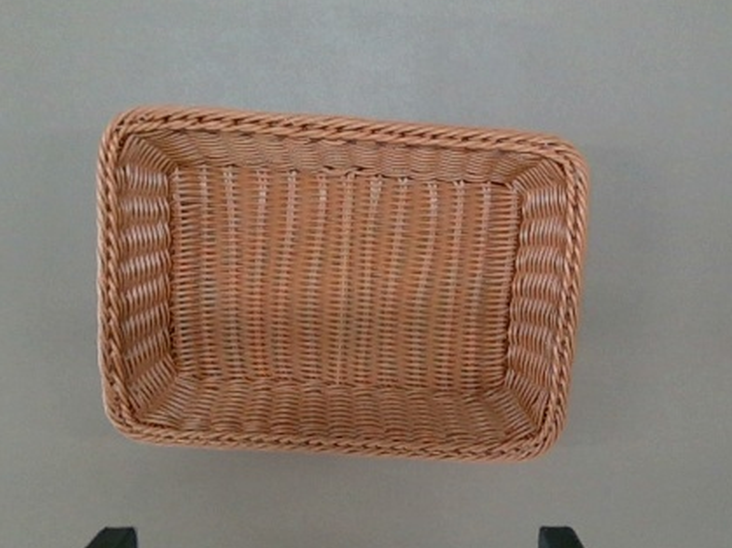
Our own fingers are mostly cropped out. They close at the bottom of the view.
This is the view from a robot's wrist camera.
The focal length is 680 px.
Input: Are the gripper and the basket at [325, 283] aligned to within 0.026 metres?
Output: No.
